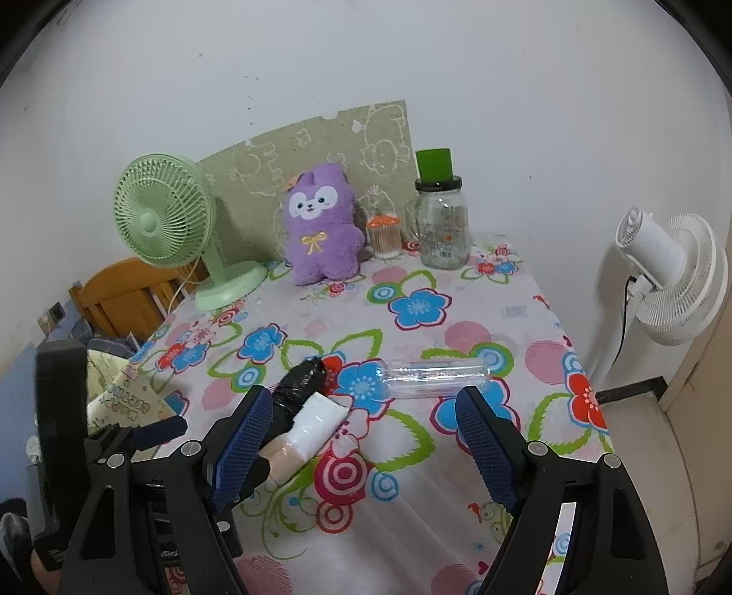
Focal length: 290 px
- From the camera, how far is point column 308, row 511?
A. 123 millimeters
B. 174 millimeters
C. 245 millimeters
- B
- What's the depth to point column 431, row 464?
A. 540 millimeters
B. 323 millimeters
C. 193 millimeters
D. 115 millimeters
- C
- Camera distance of point column 277, row 132?
A. 482 millimeters
B. 250 millimeters
C. 130 millimeters
D. 930 millimeters
- A
- Need depth of point column 226, row 447 from the camera.
A. 42 millimeters
B. 15 millimeters
C. 25 millimeters
D. 70 millimeters
- D
- Camera-to-point column 378, row 481 range?
A. 188 millimeters
B. 294 millimeters
C. 717 millimeters
D. 459 millimeters
- A
- Which one's further back, point column 436, row 80 or point column 501, row 158?
A. point column 436, row 80
B. point column 501, row 158
- B
